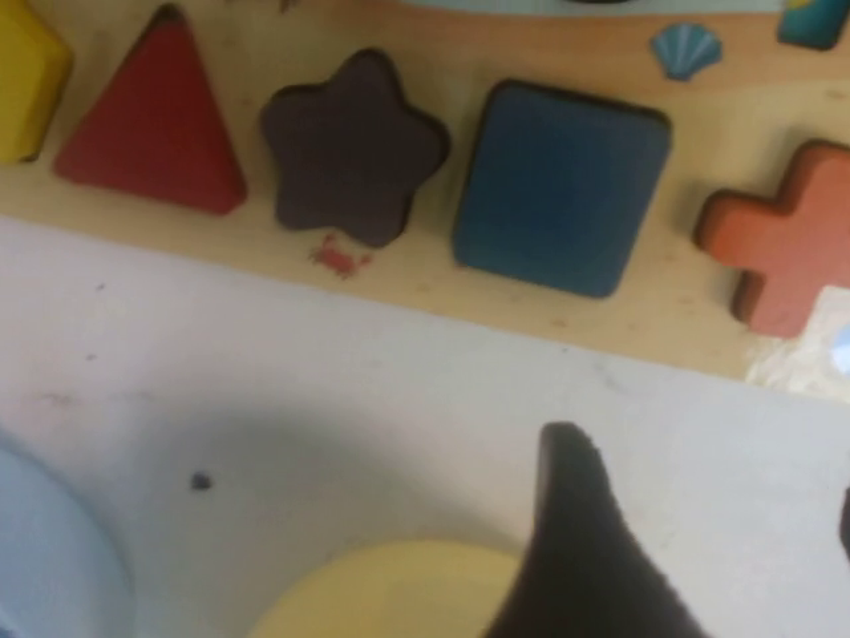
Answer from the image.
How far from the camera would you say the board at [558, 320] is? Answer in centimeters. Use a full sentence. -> Seen from the camera, the board at [558, 320] lies at a depth of 16.7 cm.
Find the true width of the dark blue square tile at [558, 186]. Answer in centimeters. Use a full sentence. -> The width across the dark blue square tile at [558, 186] works out to 3.4 cm.
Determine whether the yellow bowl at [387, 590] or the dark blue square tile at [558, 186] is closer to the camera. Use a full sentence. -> From the camera's viewpoint, the closer of the yellow bowl at [387, 590] and the dark blue square tile at [558, 186] is the dark blue square tile.
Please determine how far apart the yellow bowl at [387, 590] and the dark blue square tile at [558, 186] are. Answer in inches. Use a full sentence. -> The segment joining the yellow bowl at [387, 590] and the dark blue square tile at [558, 186] has a length of 4.2 in.
